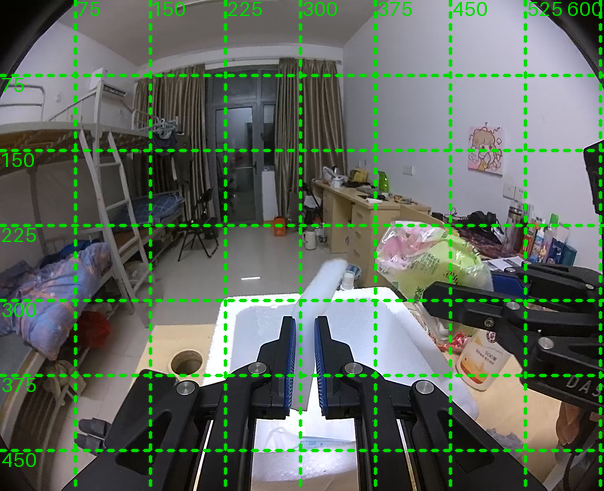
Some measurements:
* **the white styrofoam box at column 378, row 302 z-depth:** 0.22 meters
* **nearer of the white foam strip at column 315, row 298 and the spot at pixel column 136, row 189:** the white foam strip at column 315, row 298
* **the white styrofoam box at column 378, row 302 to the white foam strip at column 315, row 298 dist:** 0.11 meters
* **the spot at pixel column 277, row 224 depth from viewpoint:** 3.06 meters
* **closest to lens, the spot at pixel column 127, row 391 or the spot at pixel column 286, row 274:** the spot at pixel column 127, row 391
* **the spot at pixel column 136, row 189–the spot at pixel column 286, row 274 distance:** 2.85 meters
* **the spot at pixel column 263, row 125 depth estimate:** 3.02 meters
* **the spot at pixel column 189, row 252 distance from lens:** 2.62 meters
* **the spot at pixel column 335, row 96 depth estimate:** 2.81 meters
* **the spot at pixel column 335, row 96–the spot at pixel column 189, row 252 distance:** 3.03 meters
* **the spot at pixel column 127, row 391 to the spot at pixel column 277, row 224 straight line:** 2.60 meters
